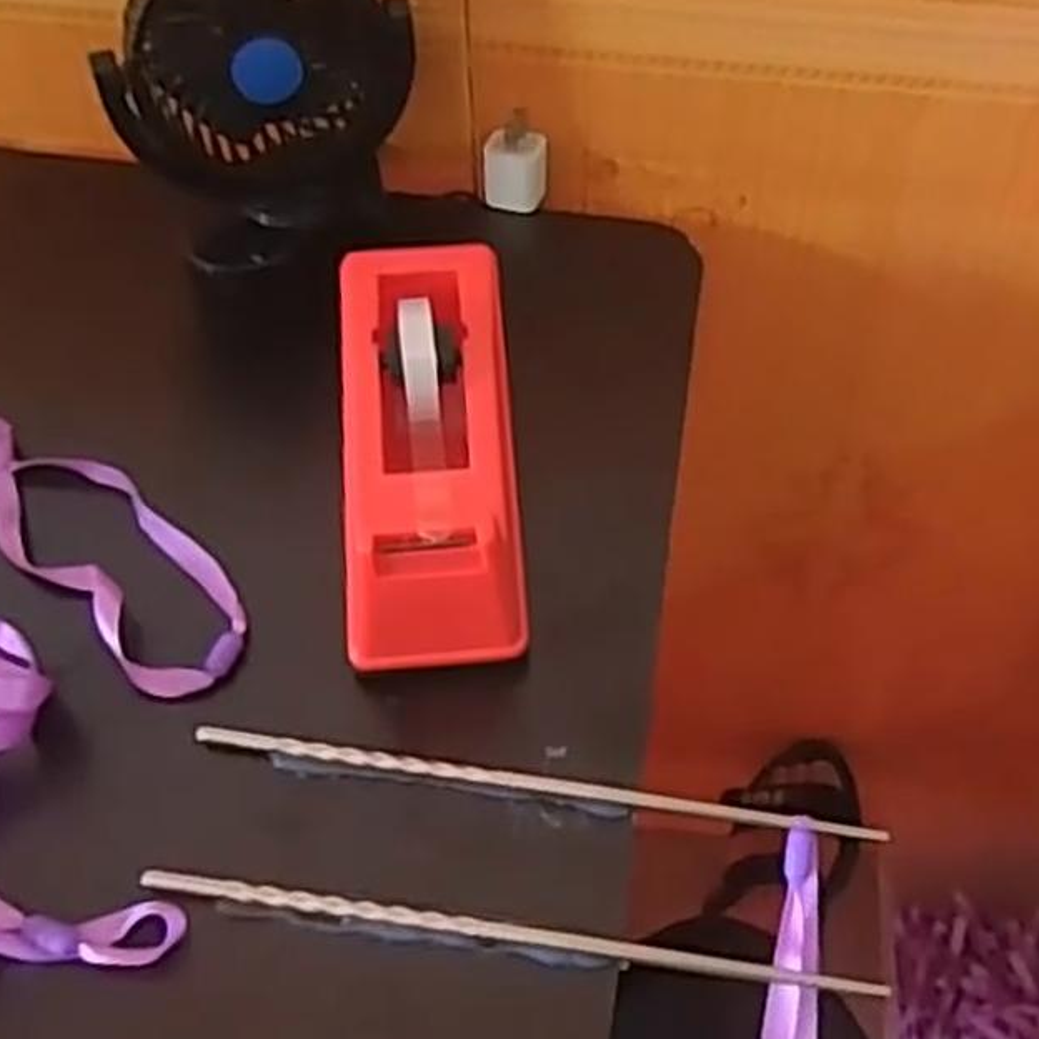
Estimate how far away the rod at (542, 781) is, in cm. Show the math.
Endpoints: (193, 736), (890, 835)
Actual size ≈ 22.7 cm
Size in the image = sqrt((890 - 193)^2 + (835 - 736)^2) = 704 px
Focal length ≈ 1240 px
Depth = focal length * actual size / size in the image = 1240 * 22.7 / 704 = 40.0 cm
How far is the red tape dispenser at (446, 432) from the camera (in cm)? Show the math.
Endpoints: (417, 247), (440, 667)
Actual size ≈ 15.1 cm
Size in the image = sqrt((440 - 417)^2 + (667 - 247)^2) = 421 px
Depth = focal length * actual size / size in the image = 1240 * 15.1 / 421 = 44.5 cm
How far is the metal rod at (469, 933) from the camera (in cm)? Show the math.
Endpoints: (139, 878), (891, 993)
Actual size ≈ 22.6 cm
Size in the image = sqrt((891 - 139)^2 + (993 - 878)^2) = 761 px
Depth = focal length * actual size / size in the image = 1240 * 22.6 / 761 = 36.8 cm
